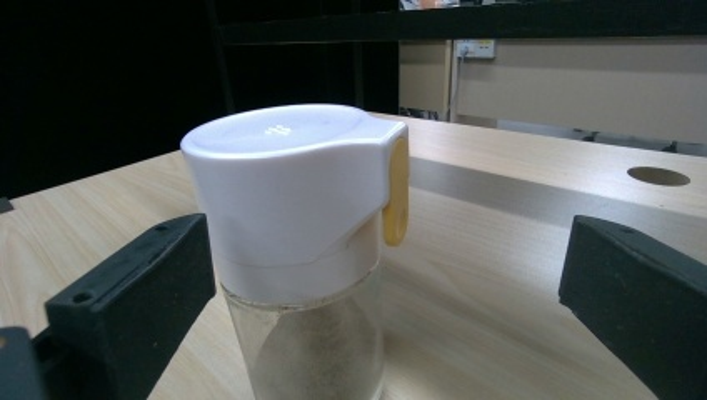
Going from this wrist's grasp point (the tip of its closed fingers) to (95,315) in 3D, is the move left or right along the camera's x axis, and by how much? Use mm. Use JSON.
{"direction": "left", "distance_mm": 47}

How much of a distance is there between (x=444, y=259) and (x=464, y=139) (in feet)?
0.976

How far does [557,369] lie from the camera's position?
0.598 feet

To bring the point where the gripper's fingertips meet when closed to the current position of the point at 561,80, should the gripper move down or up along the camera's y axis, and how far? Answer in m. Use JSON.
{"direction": "up", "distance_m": 0.501}

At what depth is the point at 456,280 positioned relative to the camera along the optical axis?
0.249 metres

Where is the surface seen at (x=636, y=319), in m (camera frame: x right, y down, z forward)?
(0.056, 0.024, 0.072)

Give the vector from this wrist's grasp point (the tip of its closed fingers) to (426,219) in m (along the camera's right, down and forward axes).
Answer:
(0.057, 0.011, 0.217)

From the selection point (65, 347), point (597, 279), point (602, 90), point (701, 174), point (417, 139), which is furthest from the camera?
point (602, 90)

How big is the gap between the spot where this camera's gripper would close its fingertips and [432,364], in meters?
0.118

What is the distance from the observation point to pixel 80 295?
5.6 centimetres

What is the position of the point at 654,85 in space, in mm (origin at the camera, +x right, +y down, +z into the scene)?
(1103, -417, 1316)

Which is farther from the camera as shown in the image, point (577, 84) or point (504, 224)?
point (577, 84)

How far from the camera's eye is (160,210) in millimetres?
393

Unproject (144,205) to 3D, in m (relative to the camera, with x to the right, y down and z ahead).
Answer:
(-0.236, 0.007, 0.407)

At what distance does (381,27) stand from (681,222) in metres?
0.287

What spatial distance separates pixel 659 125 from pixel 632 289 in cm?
171.0

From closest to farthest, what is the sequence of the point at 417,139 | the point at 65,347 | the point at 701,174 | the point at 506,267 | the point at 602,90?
the point at 65,347, the point at 506,267, the point at 701,174, the point at 417,139, the point at 602,90

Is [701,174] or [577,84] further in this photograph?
[577,84]

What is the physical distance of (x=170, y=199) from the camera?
1.370 feet

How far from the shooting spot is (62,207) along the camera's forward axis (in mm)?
415

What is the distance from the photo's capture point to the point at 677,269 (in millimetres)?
66

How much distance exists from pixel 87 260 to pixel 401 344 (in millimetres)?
284

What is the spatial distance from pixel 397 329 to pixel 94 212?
367 millimetres

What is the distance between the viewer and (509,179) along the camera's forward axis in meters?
0.397

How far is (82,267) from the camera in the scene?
308 millimetres

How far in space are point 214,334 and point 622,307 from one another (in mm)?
216

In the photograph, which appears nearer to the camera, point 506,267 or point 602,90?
point 506,267
